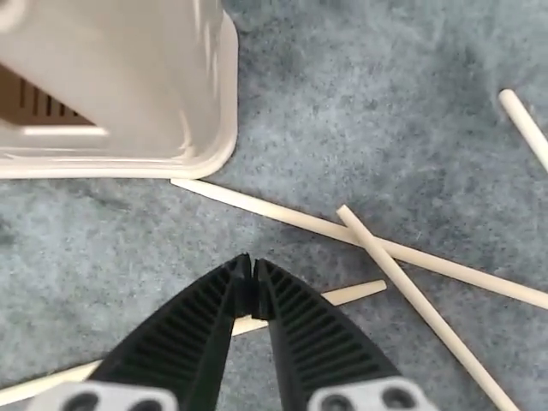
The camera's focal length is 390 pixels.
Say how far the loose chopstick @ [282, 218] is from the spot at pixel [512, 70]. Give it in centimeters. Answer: Approx. 10.9 cm
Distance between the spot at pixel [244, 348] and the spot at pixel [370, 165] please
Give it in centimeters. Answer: Approx. 8.4 cm
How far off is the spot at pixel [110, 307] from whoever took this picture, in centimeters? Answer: Approx. 14.6 cm
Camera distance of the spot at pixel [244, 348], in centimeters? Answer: Approx. 14.5 cm
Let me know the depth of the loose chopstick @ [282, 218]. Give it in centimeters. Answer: Approx. 14.8 cm
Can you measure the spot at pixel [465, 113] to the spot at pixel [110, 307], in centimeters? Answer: Approx. 15.5 cm
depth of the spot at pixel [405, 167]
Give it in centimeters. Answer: Approx. 15.2 cm
